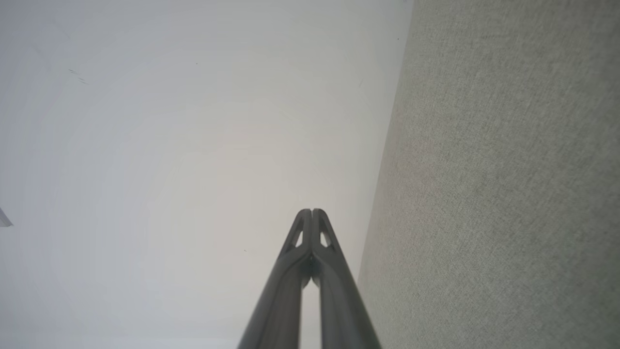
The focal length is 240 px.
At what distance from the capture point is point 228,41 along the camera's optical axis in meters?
0.463

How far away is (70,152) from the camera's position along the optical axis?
1.699ft

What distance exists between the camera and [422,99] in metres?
0.255

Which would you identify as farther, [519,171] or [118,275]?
[118,275]

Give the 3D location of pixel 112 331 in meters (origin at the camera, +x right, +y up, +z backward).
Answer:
(-0.673, -0.539, -0.788)

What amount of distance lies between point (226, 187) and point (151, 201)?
189 mm

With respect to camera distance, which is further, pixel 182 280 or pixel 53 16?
pixel 182 280

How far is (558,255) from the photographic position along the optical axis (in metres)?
0.114

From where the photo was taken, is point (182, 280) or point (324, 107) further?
point (182, 280)

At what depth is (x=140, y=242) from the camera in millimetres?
637

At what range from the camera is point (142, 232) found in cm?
62.4

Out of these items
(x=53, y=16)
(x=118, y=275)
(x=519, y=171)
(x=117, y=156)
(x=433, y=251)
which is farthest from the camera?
(x=118, y=275)

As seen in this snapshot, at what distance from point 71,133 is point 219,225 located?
378 mm

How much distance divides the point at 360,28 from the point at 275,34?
0.168 metres

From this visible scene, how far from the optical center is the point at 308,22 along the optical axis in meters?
0.463

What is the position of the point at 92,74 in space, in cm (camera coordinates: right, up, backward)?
(-42.3, 19.3, -45.1)

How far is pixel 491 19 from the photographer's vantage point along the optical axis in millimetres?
156

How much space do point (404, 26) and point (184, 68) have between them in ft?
1.449

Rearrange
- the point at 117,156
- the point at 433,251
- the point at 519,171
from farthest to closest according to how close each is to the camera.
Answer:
the point at 117,156 > the point at 433,251 > the point at 519,171

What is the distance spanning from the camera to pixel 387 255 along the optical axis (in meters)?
0.351

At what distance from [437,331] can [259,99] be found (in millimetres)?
478

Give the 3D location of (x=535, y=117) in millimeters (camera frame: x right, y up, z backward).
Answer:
(123, 31, -126)

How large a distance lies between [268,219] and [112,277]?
50.7 centimetres
